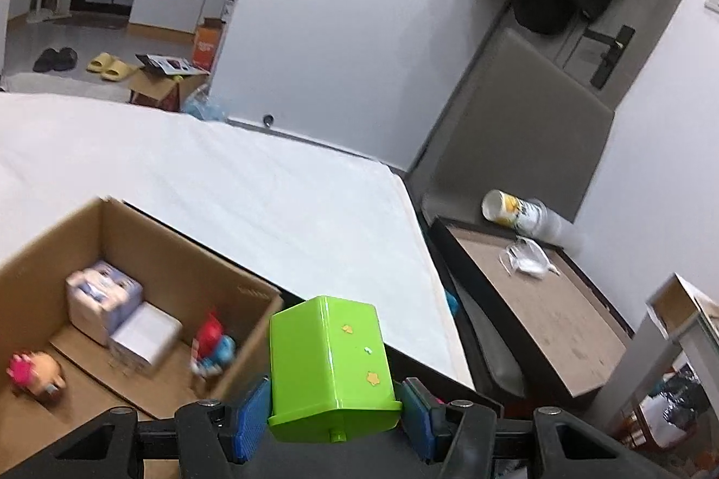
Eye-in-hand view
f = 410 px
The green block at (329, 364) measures 1.7 inches across.
